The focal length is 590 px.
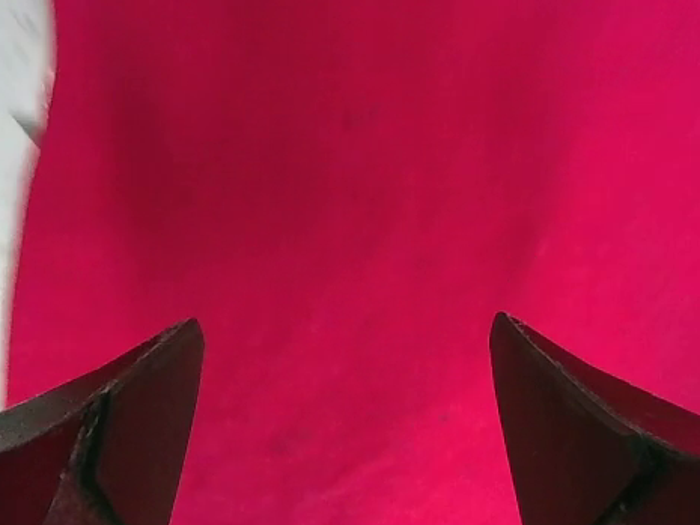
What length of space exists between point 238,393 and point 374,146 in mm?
98

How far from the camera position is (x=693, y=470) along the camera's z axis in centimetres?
6.1

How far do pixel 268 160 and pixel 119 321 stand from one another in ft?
0.231

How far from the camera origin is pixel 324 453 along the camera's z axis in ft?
0.745

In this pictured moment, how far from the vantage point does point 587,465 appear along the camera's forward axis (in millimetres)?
88

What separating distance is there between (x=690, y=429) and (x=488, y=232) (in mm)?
138

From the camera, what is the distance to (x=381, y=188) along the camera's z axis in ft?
0.644

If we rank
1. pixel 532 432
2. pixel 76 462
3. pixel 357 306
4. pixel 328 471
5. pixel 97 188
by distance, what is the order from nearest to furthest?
pixel 76 462 < pixel 532 432 < pixel 97 188 < pixel 357 306 < pixel 328 471

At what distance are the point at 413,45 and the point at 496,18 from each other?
29mm

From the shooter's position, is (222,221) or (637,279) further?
(637,279)

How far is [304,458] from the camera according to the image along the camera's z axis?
22.5cm

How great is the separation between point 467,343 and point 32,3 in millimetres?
179

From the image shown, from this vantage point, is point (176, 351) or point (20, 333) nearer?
point (176, 351)

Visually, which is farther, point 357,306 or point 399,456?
point 399,456

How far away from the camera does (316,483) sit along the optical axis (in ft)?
0.757

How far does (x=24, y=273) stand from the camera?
17.6 centimetres

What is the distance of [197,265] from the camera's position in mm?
189

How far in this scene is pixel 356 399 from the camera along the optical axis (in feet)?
0.732

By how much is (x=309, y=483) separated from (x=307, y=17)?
169mm

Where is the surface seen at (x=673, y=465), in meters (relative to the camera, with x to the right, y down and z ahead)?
(0.036, 0.023, 0.065)

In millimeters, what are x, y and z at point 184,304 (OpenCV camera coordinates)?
(-54, 14, 192)

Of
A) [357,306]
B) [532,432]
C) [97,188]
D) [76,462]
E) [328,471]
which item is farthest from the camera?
[328,471]

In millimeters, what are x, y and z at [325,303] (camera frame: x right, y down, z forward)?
(-8, 14, 206)
